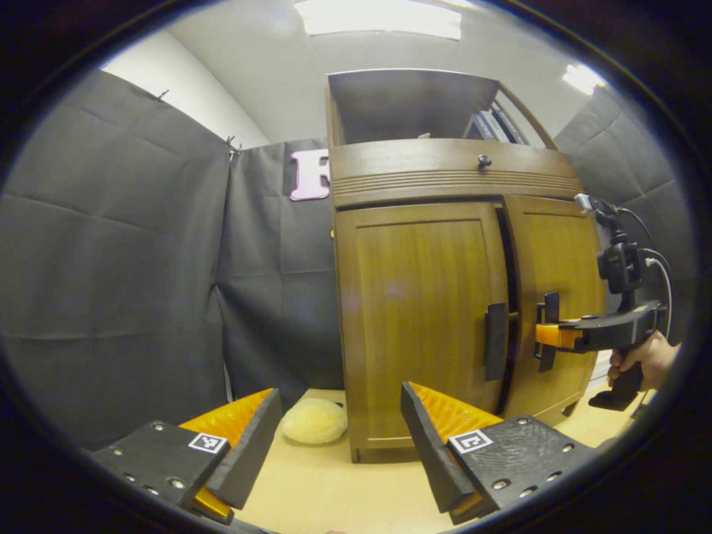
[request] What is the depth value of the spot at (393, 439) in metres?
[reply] 0.347 metres
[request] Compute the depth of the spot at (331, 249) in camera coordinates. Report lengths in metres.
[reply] 1.013 metres
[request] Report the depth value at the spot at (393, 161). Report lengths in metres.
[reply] 0.418 metres
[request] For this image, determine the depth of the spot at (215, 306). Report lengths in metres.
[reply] 0.891 metres
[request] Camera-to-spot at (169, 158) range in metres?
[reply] 0.734 metres
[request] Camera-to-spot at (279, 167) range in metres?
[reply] 1.163 metres
